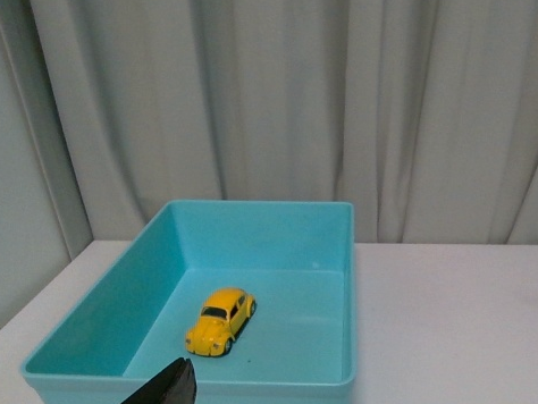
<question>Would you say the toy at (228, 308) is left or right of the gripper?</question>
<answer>left</answer>
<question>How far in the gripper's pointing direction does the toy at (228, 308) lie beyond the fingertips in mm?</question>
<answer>309 mm</answer>
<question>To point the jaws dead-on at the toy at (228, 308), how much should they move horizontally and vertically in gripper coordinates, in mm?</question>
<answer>left 113 mm and down 204 mm</answer>
